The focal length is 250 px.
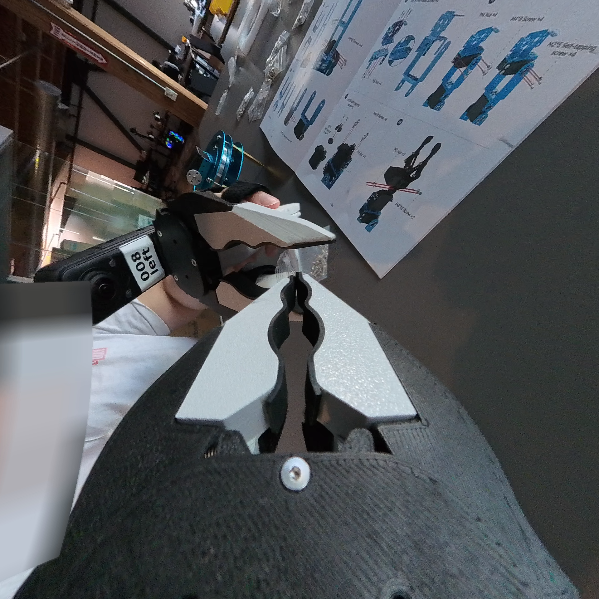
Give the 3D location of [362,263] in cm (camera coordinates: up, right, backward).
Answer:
(3.1, 5.4, -21.5)

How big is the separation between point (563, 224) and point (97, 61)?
4.218 meters

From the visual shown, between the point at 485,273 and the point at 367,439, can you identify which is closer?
the point at 367,439

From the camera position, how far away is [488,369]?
135 millimetres

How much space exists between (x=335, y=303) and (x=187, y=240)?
136 mm

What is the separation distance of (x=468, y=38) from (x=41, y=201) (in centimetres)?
519.4

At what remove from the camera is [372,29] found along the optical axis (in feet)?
0.840

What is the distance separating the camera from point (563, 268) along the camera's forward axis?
12.1 centimetres

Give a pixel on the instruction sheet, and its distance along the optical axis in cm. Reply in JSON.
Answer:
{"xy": [421, 129], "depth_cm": 19.7}

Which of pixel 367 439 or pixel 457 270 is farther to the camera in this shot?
pixel 457 270

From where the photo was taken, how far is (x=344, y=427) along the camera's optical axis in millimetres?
69

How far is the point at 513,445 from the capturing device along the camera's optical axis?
0.397ft

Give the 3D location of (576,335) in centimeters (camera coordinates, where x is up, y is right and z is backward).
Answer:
(-1.6, 12.5, -11.4)

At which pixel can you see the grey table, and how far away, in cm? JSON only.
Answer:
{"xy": [518, 291], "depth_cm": 13.3}

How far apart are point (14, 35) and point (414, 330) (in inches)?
292.42

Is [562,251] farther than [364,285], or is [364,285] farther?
[364,285]

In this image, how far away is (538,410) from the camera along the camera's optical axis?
11.8 cm

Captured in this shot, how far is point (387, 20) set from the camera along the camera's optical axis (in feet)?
0.803

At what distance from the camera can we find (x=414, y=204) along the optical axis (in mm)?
189
